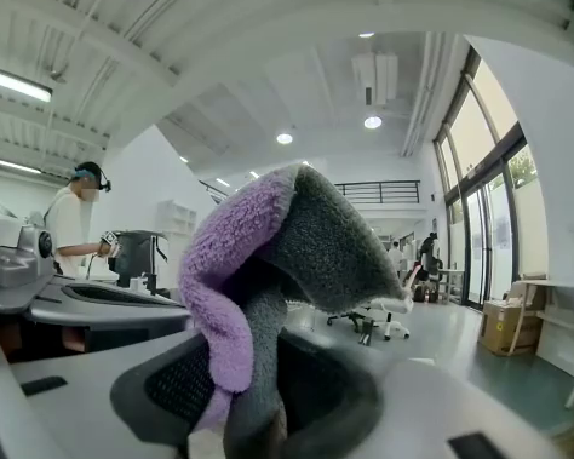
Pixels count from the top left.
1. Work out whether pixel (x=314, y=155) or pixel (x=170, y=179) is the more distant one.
pixel (x=314, y=155)
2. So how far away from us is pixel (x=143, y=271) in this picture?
approximately 1.89 m
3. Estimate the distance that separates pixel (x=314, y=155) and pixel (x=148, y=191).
approximately 5.00 m
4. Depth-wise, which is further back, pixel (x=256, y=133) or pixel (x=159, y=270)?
pixel (x=256, y=133)
